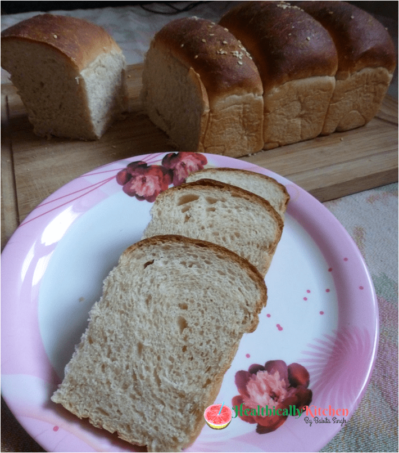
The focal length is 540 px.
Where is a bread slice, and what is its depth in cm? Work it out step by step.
Position in the image: (162, 340)
Edge pixels: (105, 428), (221, 247)
Size in the image = sqrt((221 - 105)**2 + (428 - 247)**2) = 215 px
Actual size ~ 11.5 cm
Depth = focal length * actual size / size in the image = 540 * 11.5 / 215 = 28.9 cm
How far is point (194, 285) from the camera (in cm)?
30.3
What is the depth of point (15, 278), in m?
0.331
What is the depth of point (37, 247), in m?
0.350
